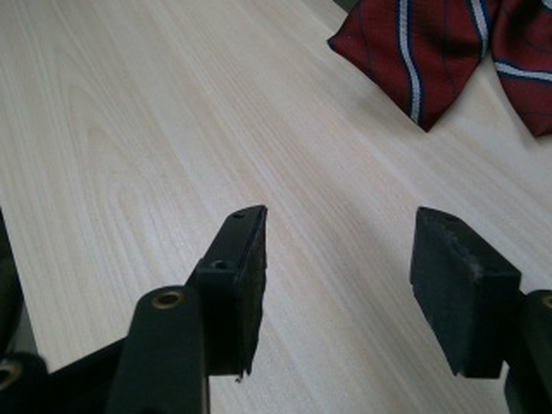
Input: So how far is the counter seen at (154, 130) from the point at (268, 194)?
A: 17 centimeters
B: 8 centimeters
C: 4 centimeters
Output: B
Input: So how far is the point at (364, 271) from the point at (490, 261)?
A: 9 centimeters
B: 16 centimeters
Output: A
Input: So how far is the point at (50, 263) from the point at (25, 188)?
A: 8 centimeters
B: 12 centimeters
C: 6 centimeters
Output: C
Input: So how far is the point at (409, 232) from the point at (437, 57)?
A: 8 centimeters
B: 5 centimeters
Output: A
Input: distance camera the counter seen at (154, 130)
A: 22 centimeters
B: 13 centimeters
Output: A
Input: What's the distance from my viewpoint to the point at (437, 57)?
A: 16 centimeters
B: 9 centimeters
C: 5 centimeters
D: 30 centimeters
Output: A
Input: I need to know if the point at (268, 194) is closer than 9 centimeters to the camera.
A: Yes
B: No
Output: B
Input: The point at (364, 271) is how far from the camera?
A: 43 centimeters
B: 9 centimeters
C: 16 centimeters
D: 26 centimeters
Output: C
